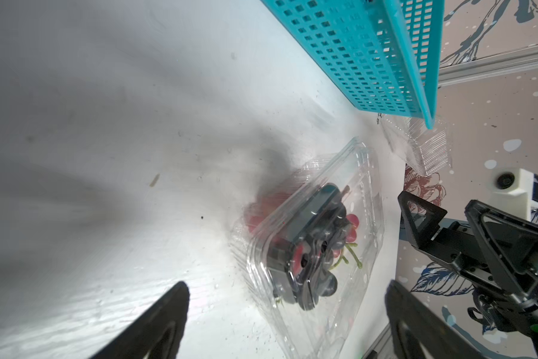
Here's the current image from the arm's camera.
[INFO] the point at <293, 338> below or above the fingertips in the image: below
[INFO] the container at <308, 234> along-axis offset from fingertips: 4 cm
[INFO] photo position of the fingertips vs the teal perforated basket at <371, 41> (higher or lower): lower
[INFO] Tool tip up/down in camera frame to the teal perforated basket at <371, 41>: up
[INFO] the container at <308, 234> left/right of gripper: right
